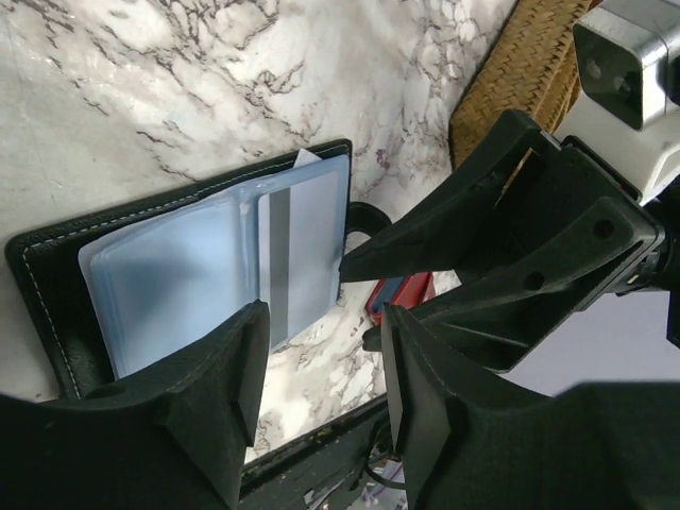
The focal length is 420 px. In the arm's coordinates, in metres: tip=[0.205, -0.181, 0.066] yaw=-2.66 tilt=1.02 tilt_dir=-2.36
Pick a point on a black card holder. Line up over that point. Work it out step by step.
Black card holder: at (40, 255)
Going straight down, the gripper lands at: (229, 269)
Offset right in the image ≈ -0.056 m
Offset up in the image ≈ 0.038 m
Image right, in the arm's axes = (cos(yaw), sin(yaw)) = (cos(-2.66), sin(-2.66)) = (-0.886, -0.463)
Image up, in the arm's axes = (-sin(yaw), cos(yaw)) = (0.463, -0.886)
Move = offset right × image right + offset up × image up = -0.056 × (-0.886, -0.463) + 0.038 × (0.463, -0.886) = (0.067, -0.008) m
New position = tip + move = (0.205, -0.181) + (0.067, -0.008) = (0.272, -0.189) m
Length of the move = √(0.067² + (-0.008)²) = 0.067 m
Lined up before moving (within 0.02 m)? 0.067 ≥ 0.02, so no
